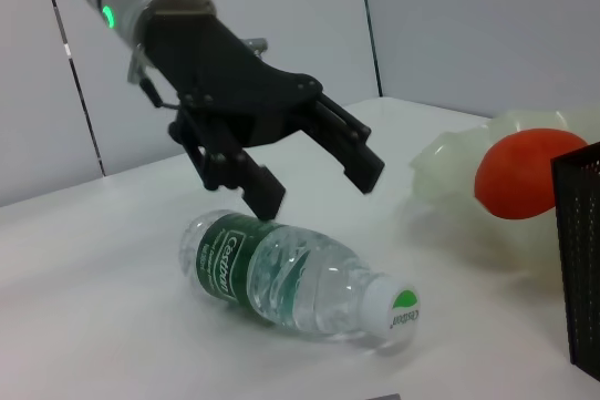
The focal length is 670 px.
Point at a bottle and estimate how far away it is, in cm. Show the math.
Position in the image: (291, 273)
Endpoints: (284, 329), (315, 232)
Apparent size = sqrt((315 - 284)^2 + (329 - 232)^2) = 102 px
Physical size ≈ 6.1 cm
Distance = focal length * physical size / apparent size = 670 * 6.1 / 102 = 40.1 cm
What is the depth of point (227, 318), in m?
0.447
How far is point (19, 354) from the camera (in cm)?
45.6
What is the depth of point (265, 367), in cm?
38.5
